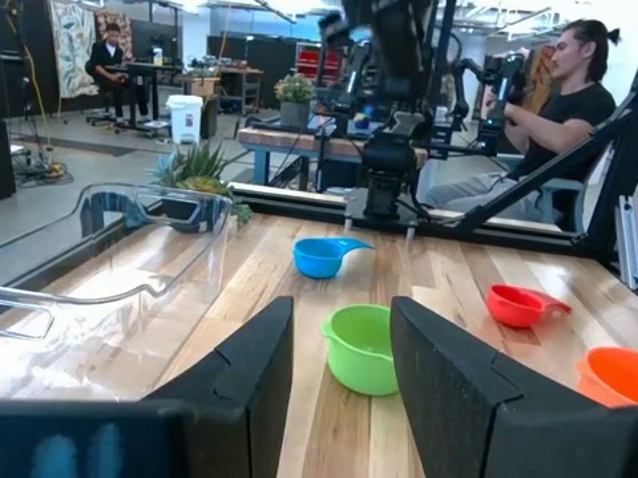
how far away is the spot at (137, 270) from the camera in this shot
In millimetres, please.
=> 528
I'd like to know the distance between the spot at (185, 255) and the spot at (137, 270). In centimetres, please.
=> 7.0
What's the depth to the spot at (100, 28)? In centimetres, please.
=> 445.7
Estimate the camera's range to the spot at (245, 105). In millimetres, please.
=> 4955
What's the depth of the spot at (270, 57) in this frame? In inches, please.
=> 185.8
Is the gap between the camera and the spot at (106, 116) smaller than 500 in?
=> Yes
